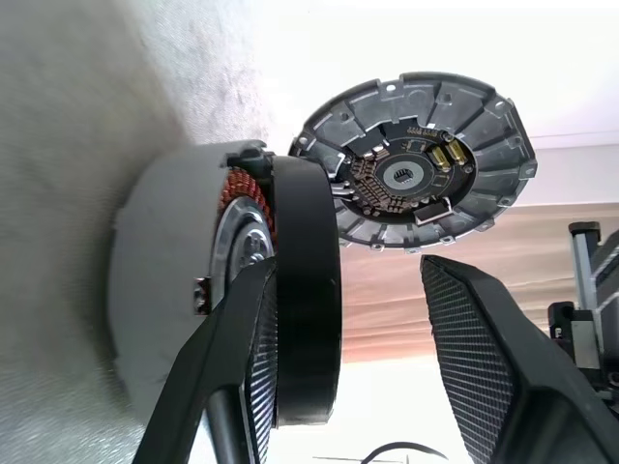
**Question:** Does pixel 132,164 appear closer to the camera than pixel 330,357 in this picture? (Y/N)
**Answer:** N

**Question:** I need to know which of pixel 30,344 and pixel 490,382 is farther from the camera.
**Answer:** pixel 30,344

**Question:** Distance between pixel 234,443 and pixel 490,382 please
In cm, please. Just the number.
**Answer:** 4.5

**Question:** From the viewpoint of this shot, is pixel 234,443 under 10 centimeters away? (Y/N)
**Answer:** Y

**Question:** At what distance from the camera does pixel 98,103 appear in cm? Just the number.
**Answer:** 11.1

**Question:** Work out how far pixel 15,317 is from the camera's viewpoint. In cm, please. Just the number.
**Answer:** 8.3

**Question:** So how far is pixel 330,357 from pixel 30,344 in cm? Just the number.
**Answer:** 7.1

